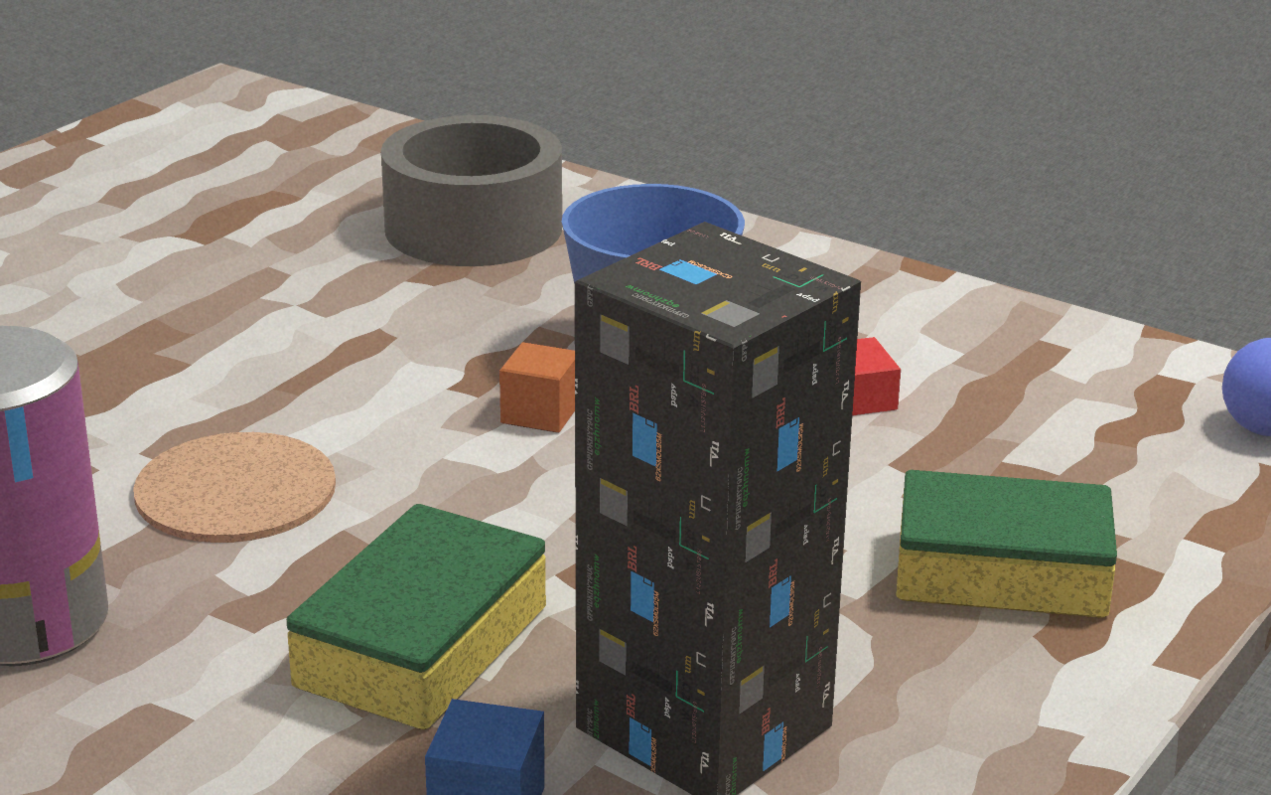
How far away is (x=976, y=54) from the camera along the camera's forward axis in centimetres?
367.6

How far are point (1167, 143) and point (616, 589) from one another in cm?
270.3

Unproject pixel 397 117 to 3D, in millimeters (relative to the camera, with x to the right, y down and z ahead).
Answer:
(-149, -175, 1397)

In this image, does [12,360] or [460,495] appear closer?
[12,360]

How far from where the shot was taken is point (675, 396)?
2.450ft

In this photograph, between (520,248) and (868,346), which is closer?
(868,346)

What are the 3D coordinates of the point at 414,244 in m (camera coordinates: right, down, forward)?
(-0.120, -0.083, 1.214)

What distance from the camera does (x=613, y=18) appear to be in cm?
381.2

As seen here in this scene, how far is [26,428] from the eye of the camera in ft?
2.740

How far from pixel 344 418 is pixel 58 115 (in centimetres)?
249.1

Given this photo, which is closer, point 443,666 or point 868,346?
point 443,666

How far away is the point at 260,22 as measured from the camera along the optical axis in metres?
3.776

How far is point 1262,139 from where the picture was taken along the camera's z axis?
3.364 metres

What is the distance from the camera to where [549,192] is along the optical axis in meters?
1.217

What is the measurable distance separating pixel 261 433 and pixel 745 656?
0.338 metres

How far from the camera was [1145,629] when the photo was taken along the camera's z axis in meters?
0.916

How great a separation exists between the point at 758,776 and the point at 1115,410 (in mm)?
340
